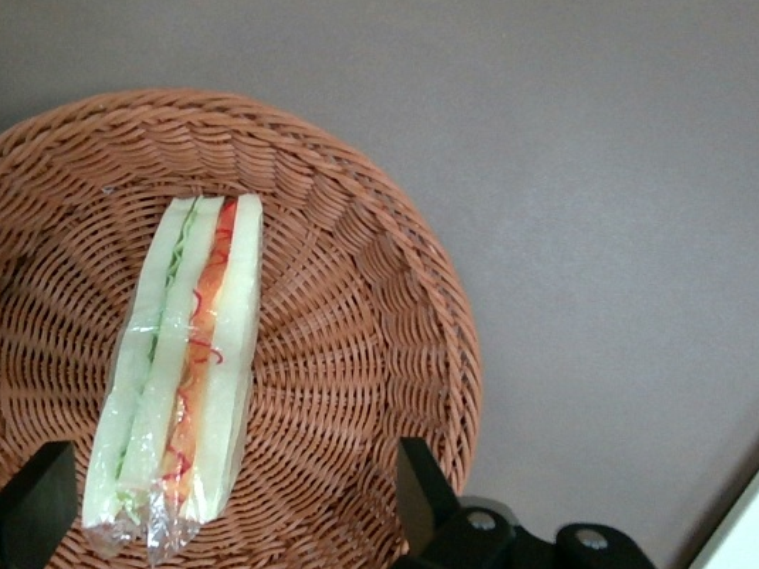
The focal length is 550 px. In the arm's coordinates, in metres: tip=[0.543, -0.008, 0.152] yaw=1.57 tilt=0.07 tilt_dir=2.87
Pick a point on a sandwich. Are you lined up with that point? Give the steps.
Sandwich: at (178, 376)
Spot straight below the gripper: (283, 342)
Offset right in the image ≈ -0.038 m
Offset up in the image ≈ 0.007 m (measured in the arm's xy plane; from this camera angle, the point appears below the landing spot)
Image right, in the arm's axes = (cos(yaw), sin(yaw)) = (cos(1.57), sin(1.57)) = (0.001, 1.000)
Image up, in the arm's axes = (-sin(yaw), cos(yaw)) = (-1.000, 0.001)
Move = offset right · image right + offset up · image up = -0.038 · (0.001, 1.000) + 0.007 · (-1.000, 0.001) = (-0.007, -0.038) m
Target = tip + move = (0.543, -0.008) + (-0.007, -0.038) = (0.536, -0.046) m
Length of the move = √((-0.007)² + (-0.038)²) = 0.039 m
Lined up (within 0.02 m)? 0.039 ≥ 0.02, so no
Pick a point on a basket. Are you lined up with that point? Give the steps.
Basket: at (338, 207)
Spot straight below the gripper: (283, 342)
Offset right in the image ≈ 0.029 m
Offset up in the image ≈ 0.072 m
Image right, in the arm's axes = (cos(yaw), sin(yaw)) = (cos(1.57), sin(1.57)) = (0.001, 1.000)
Image up, in the arm's axes = (-sin(yaw), cos(yaw)) = (-1.000, 0.001)
Move = offset right · image right + offset up · image up = 0.029 · (0.001, 1.000) + 0.072 · (-1.000, 0.001) = (-0.072, 0.029) m
Target = tip + move = (0.543, -0.008) + (-0.072, 0.029) = (0.471, 0.021) m
Length of the move = √((-0.072)² + 0.029²) = 0.078 m
Lined up (within 0.02 m)? 0.078 ≥ 0.02, so no
